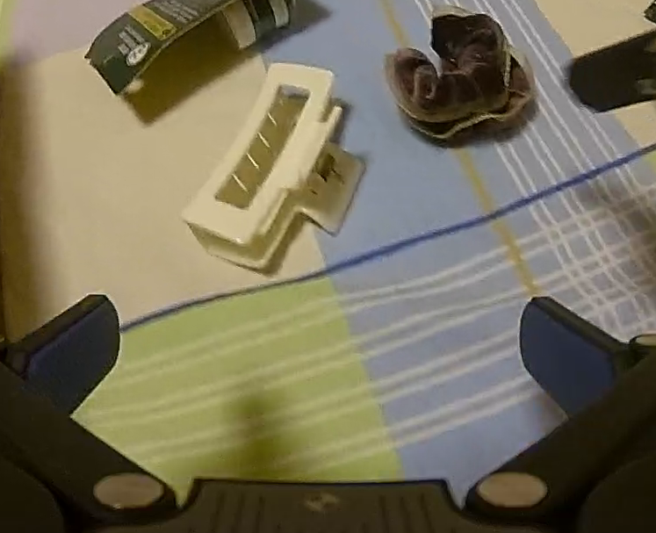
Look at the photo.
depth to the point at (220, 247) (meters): 0.257
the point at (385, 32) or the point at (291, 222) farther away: point at (385, 32)
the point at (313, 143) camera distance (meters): 0.254
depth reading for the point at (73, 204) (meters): 0.288
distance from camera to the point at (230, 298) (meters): 0.259
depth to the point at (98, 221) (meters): 0.282
